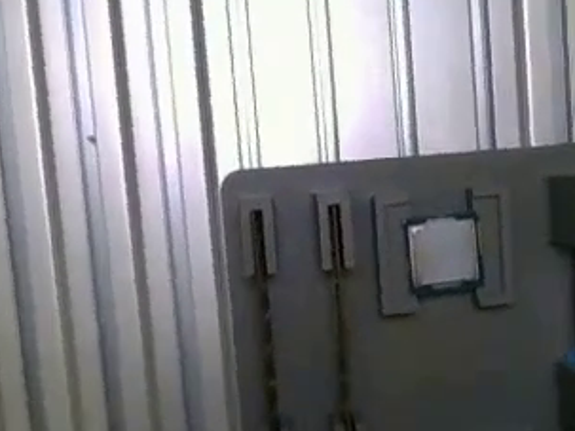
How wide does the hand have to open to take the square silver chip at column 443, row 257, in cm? about 3.3 centimetres
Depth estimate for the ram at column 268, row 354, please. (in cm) about 37.1 centimetres
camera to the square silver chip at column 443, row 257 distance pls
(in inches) about 14.1 inches
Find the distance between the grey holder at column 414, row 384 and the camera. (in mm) about 374 millimetres
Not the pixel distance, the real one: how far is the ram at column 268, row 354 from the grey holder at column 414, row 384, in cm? about 7.5 centimetres
